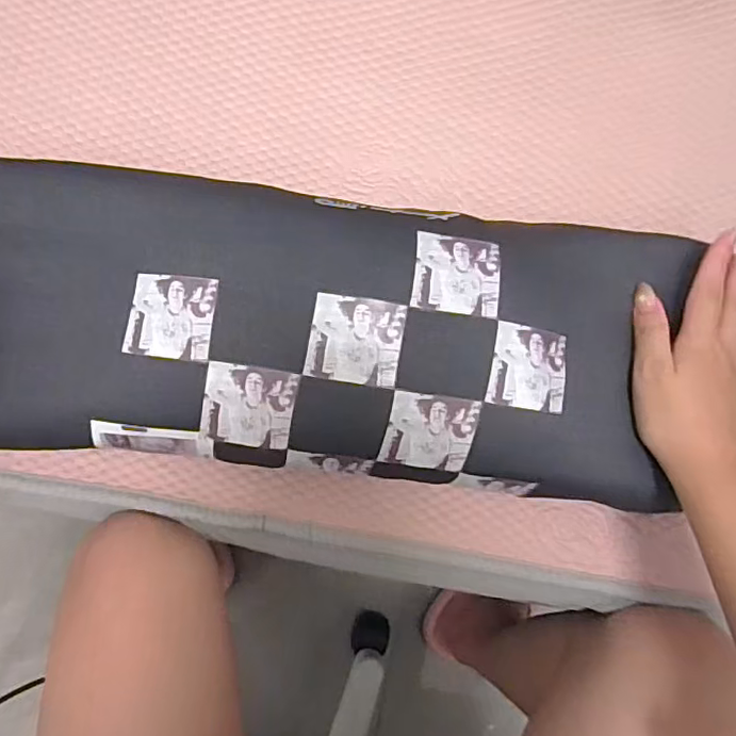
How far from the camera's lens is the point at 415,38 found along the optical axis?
42.6cm

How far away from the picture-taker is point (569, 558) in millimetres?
440

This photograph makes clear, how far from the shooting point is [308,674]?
0.819 meters

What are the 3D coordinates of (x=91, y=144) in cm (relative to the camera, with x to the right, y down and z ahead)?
(-19.6, -15.8, 39.9)

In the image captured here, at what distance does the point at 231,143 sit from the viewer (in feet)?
1.352

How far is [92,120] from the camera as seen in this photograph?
39.8cm

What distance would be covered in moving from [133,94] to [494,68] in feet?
0.860

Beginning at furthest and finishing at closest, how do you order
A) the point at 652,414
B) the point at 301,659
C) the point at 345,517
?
1. the point at 301,659
2. the point at 345,517
3. the point at 652,414

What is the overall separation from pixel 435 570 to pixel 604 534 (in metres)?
0.126

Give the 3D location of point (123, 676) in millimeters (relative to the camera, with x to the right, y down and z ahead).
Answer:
(-141, 176, 344)

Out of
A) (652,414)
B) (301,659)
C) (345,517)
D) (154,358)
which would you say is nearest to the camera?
(154,358)

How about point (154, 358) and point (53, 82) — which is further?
point (53, 82)

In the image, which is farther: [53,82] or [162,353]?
[53,82]

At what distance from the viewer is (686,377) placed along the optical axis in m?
0.376

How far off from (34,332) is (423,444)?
0.774ft

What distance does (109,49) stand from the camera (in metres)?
0.395

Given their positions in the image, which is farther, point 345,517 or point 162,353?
point 345,517

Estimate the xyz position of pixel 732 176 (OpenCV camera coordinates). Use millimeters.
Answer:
(272, -146, 460)

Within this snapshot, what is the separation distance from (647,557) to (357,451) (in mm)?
244

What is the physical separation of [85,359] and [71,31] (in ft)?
0.795

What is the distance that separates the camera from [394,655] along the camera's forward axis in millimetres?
835

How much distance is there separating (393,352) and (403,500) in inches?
5.48

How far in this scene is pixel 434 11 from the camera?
1.395ft
